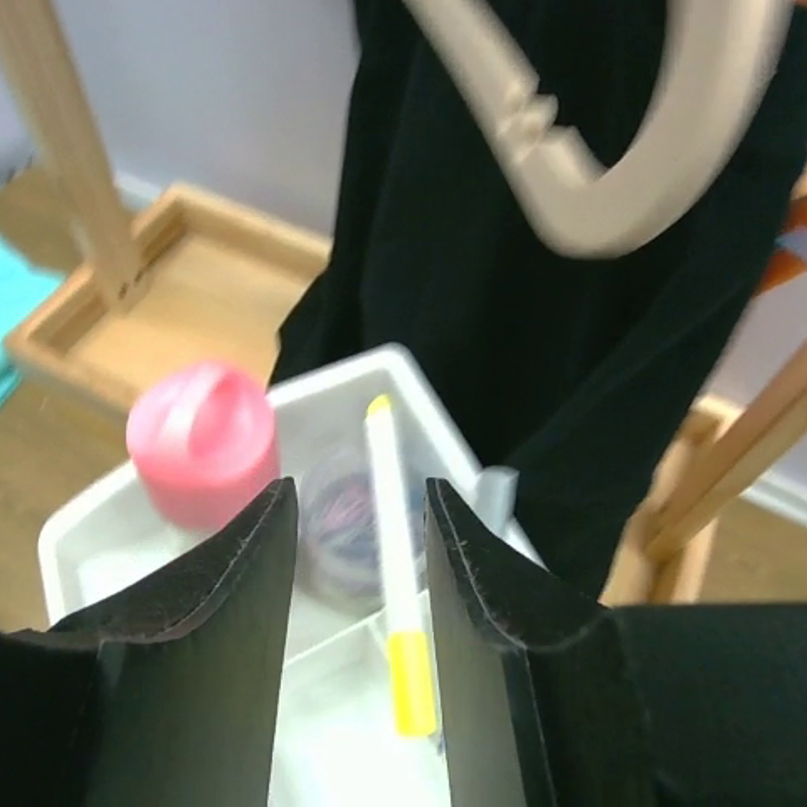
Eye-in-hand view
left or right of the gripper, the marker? Right.
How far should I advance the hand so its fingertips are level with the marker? About 2.0 centimeters.
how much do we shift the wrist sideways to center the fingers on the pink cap 4.3 centimeters to the left.
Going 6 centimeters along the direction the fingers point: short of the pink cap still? No.
